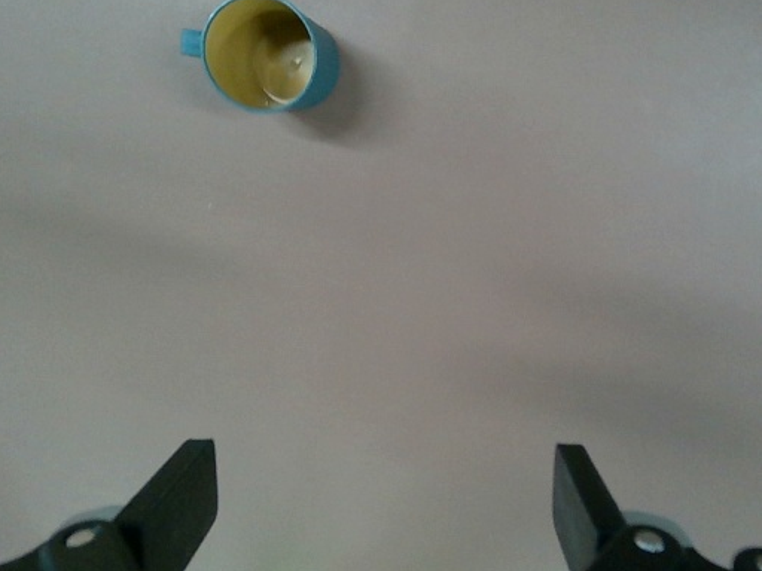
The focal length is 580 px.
**Question:** How far should I advance the hand so its fingertips are level with the cup?
a: 67.5 centimeters
b: 34.5 centimeters
**Answer:** b

**Question:** Which way is the cup from the fingertips, left or right, and how far?
a: left by 11.9 centimeters
b: right by 11.9 centimeters
**Answer:** a

